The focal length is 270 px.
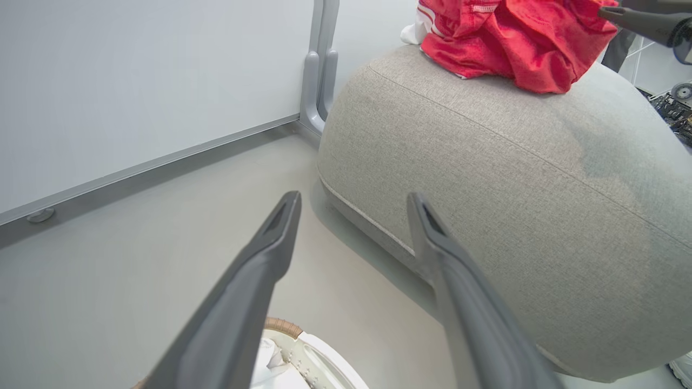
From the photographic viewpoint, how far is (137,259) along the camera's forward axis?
0.424m

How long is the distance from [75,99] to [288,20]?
15.24 inches

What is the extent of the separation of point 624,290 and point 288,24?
26.35 inches

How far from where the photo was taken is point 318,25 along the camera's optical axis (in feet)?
1.966

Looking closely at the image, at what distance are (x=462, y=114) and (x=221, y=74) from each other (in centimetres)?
43.3

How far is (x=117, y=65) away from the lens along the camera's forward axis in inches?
14.24

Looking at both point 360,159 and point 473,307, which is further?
point 360,159

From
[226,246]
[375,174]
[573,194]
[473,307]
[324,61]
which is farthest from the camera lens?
[324,61]

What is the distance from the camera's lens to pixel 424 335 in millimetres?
444

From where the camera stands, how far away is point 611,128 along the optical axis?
1.048 ft

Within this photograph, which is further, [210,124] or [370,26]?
[370,26]

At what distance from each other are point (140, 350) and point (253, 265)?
0.423 meters

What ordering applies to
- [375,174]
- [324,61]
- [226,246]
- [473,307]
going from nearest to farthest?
[473,307], [375,174], [226,246], [324,61]

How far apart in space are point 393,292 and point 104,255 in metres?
0.502

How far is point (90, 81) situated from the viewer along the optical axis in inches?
13.65

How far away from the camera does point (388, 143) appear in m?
0.363

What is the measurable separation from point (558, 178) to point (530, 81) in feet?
0.442

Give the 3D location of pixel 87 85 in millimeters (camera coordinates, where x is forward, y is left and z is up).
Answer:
(347, 364, 139)

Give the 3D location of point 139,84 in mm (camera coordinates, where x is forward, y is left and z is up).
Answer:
(397, 325, 157)

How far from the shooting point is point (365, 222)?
463 mm

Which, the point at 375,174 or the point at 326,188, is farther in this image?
the point at 326,188

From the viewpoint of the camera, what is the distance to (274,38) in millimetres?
533

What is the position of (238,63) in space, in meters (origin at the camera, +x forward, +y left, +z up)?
(0.504, 0.211, 0.237)
